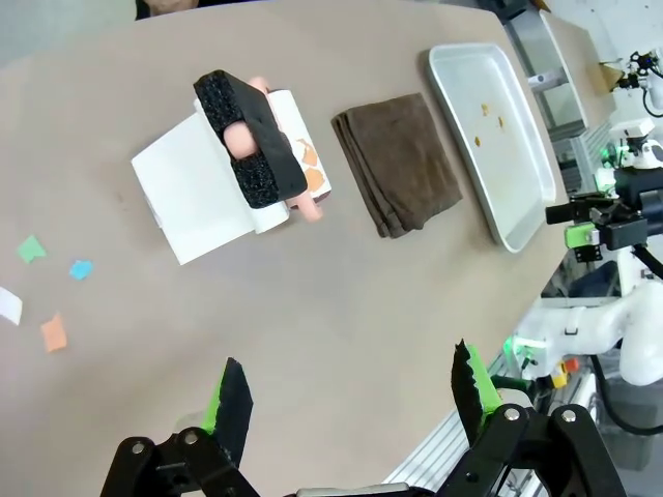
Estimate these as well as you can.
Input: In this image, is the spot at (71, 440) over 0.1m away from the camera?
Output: Yep.
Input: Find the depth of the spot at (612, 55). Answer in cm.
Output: 247.7cm.
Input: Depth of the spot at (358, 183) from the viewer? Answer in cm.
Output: 42.4cm.
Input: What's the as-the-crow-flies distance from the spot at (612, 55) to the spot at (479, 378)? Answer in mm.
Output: 4078mm.
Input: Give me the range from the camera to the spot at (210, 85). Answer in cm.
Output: 17.6cm.
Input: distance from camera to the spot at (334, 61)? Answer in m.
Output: 0.416m.
